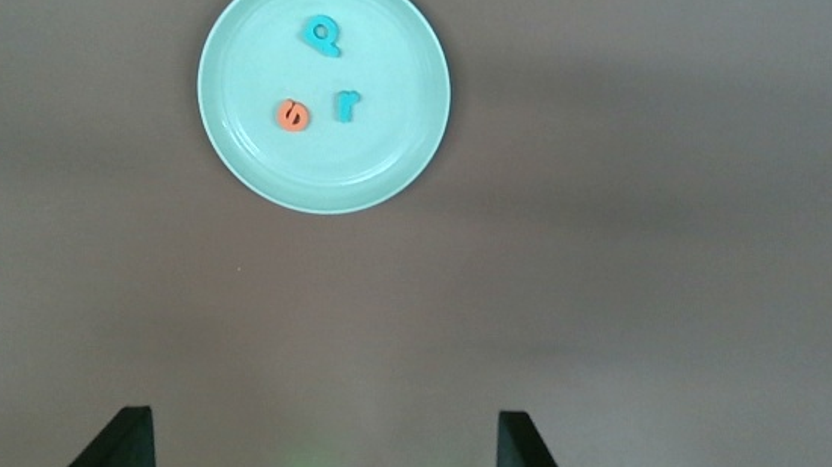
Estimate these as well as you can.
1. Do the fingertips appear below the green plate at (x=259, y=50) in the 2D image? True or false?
True.
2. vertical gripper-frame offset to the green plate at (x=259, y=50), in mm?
It's 151 millimeters up.
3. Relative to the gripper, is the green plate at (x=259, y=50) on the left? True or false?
true
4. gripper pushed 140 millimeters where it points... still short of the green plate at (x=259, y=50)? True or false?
true
